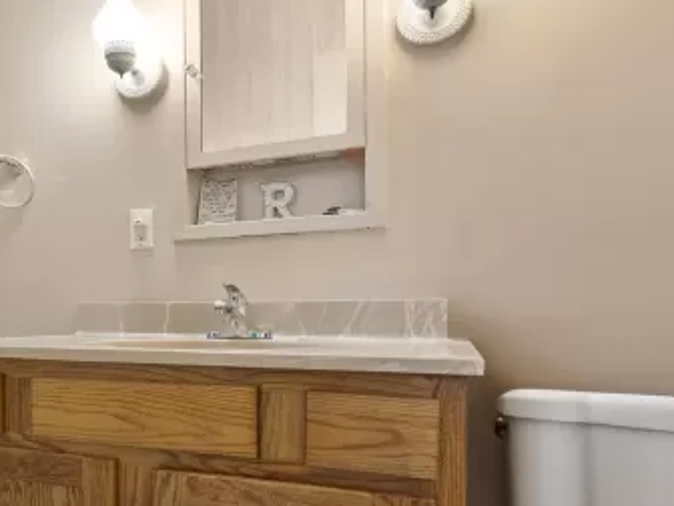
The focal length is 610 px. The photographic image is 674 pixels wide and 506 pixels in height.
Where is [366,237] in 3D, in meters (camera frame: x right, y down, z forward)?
(0.05, -0.03, 1.58)

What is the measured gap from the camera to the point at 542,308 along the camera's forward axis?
1492mm

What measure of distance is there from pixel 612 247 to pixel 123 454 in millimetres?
1098

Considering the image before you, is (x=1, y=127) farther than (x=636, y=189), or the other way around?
(x=1, y=127)

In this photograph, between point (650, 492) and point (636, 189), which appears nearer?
point (650, 492)

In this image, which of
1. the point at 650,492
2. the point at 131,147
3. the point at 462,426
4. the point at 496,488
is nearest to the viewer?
the point at 462,426

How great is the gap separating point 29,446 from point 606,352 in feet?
3.97

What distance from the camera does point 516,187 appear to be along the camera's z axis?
1.53 metres

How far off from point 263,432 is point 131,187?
101 centimetres

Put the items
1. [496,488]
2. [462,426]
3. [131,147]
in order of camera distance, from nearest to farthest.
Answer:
[462,426] → [496,488] → [131,147]

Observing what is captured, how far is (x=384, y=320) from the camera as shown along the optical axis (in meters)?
1.53

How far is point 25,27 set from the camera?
1.86 meters

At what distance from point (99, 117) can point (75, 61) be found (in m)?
0.21

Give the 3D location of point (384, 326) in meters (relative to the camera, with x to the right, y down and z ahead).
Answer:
(0.10, 0.18, 1.53)

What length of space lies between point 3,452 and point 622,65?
1.50 m

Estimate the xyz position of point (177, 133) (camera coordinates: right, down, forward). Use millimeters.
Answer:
(-453, -334, 1698)

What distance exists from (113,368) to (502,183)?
967 millimetres

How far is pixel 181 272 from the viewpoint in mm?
1667

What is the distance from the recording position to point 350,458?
3.08 ft

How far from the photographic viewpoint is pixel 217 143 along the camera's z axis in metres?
1.66

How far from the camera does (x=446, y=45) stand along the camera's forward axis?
1578mm

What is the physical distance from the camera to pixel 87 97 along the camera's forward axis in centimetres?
177

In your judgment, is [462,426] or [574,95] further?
[574,95]
